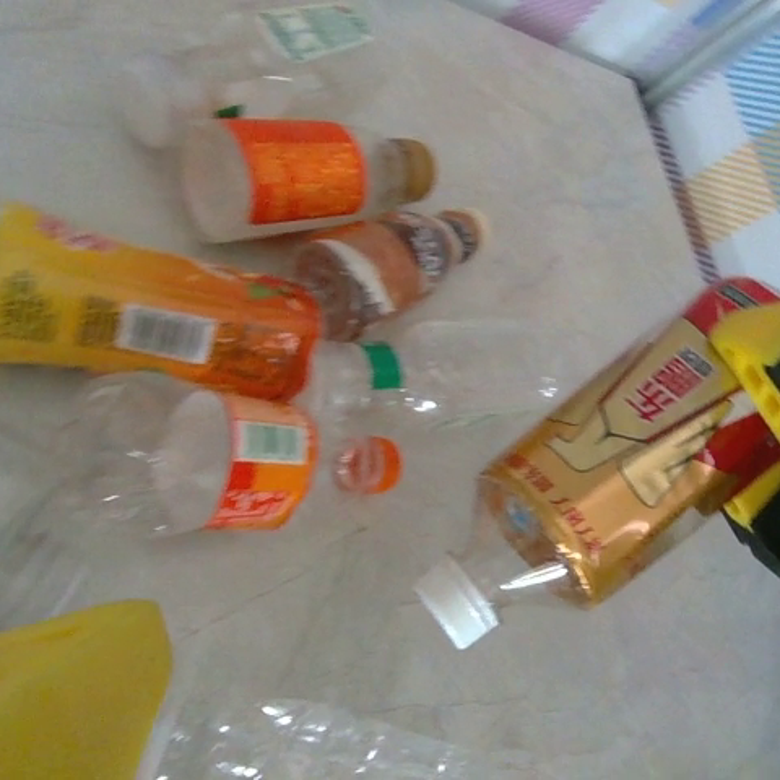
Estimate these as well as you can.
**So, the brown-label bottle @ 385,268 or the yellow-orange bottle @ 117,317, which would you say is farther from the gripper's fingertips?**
the brown-label bottle

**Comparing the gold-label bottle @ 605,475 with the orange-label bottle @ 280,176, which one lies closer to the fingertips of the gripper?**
the gold-label bottle

